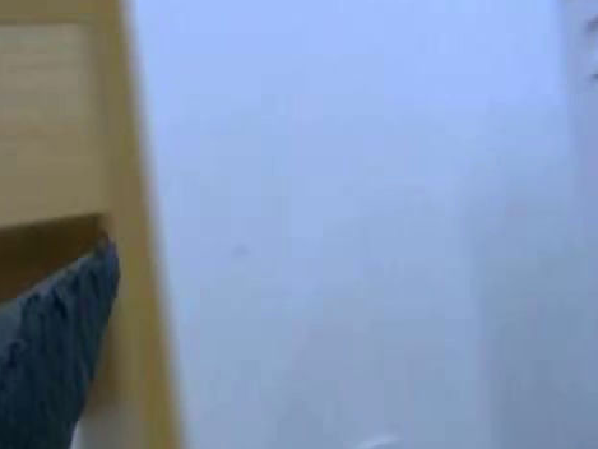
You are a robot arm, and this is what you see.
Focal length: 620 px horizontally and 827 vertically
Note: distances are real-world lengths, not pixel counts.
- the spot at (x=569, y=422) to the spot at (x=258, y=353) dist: 2.4 ft
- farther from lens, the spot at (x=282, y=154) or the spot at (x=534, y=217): The spot at (x=534, y=217)
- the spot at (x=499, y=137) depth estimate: 4.4 ft
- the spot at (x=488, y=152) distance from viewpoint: 4.4 ft
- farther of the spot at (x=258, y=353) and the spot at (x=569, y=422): The spot at (x=569, y=422)
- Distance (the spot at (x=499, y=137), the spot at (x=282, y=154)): 1.7 ft
